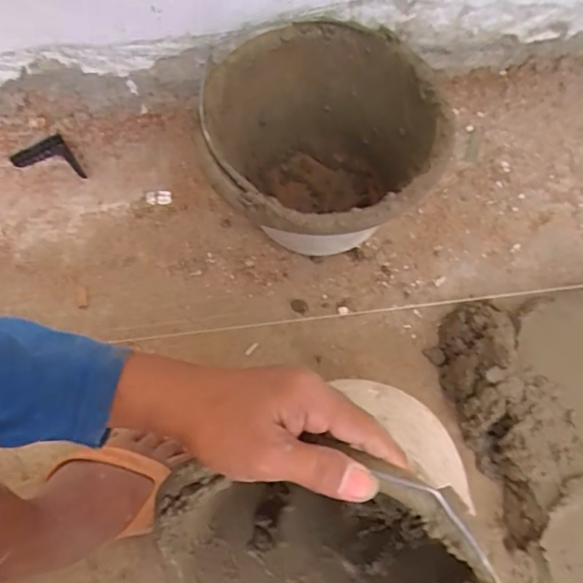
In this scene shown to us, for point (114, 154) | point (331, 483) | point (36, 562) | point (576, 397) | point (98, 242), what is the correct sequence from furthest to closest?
point (114, 154), point (98, 242), point (576, 397), point (36, 562), point (331, 483)

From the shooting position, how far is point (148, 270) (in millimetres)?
648

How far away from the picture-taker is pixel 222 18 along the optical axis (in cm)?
68.1

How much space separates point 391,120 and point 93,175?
0.414m

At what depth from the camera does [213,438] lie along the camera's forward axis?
0.275 metres

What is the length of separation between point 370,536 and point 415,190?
1.097ft

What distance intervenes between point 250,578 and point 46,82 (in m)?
0.662

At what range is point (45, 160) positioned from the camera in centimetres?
73.5

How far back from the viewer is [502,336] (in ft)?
1.769

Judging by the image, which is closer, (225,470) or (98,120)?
(225,470)

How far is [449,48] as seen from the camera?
2.306ft

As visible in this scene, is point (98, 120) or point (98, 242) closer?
point (98, 242)

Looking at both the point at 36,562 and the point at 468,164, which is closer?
the point at 36,562

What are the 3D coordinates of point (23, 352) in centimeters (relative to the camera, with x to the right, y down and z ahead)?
(-14.4, 3.3, 28.0)

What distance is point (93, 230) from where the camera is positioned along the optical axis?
67.6 cm

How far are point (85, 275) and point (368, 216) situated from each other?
369 millimetres

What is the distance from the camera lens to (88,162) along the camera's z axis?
2.437 ft

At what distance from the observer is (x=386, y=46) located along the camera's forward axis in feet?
1.824

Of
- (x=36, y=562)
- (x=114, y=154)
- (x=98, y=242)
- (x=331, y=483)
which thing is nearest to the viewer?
(x=331, y=483)

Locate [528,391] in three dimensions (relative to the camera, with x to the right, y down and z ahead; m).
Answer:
(0.242, 0.102, 0.530)

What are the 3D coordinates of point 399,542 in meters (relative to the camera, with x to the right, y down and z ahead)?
(0.100, 0.233, 0.484)

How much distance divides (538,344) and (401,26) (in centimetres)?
42.4

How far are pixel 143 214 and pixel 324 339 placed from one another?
0.975 feet
